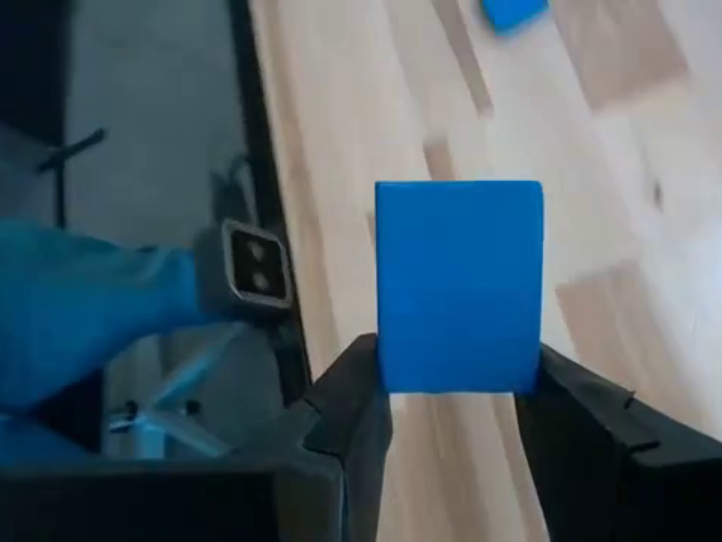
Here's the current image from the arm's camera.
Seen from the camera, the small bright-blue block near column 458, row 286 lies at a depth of 9 cm.
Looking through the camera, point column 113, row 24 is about 209 cm away.
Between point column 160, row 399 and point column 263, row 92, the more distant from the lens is point column 160, row 399.
